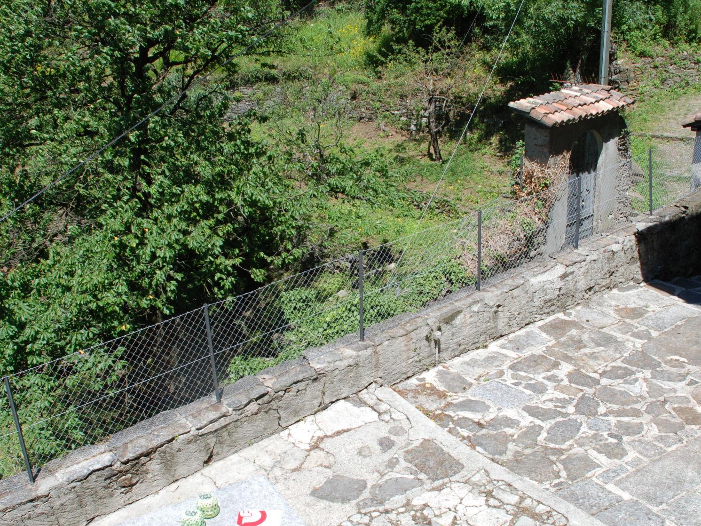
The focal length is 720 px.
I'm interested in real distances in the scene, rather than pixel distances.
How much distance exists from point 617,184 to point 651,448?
6.06 meters

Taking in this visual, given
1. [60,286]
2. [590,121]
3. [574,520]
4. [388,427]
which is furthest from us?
[590,121]

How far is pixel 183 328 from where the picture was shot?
6.60 metres

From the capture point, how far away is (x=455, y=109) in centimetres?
1927

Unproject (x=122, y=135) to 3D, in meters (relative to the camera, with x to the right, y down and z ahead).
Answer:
(-2.74, -1.53, 8.91)

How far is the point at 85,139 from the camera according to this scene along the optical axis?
9448 millimetres

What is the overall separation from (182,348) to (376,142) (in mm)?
13858

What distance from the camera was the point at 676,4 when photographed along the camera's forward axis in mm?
18738

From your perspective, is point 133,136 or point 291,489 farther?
point 133,136

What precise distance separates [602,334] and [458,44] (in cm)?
1414

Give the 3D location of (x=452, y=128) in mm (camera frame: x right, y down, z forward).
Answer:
(2713, -3549, 19232)

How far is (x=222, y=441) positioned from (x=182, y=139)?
4218 millimetres

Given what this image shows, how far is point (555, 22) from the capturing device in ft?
55.0

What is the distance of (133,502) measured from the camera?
5.73 m

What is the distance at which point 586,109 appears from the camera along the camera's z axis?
9.67 meters

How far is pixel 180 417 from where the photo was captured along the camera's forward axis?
5.96 metres

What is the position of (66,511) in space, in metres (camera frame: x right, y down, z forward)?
(-2.12, 1.86, 5.40)

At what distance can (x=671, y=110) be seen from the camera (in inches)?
663

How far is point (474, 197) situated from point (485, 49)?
6.78 metres

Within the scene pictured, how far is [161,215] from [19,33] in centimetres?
287

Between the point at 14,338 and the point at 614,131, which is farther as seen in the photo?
the point at 614,131

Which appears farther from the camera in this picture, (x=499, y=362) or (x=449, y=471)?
(x=499, y=362)

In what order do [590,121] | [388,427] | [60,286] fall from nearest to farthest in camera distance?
[388,427] < [60,286] < [590,121]
